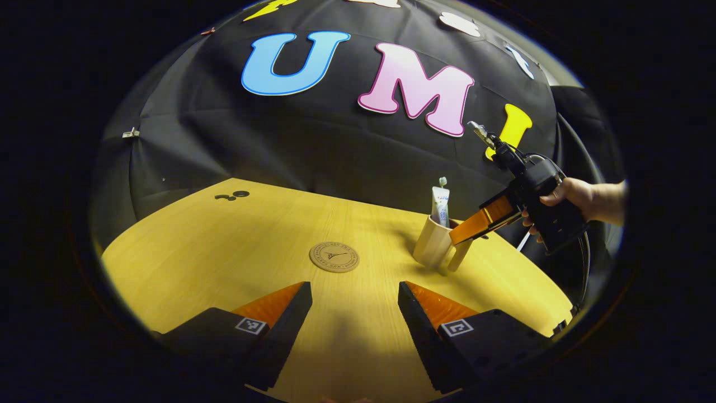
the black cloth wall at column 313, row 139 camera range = 490 millimetres
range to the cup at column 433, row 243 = 315 millimetres
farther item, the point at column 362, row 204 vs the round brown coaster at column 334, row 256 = the point at column 362, row 204
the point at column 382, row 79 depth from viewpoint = 391 millimetres
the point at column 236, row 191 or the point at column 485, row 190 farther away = the point at column 485, row 190
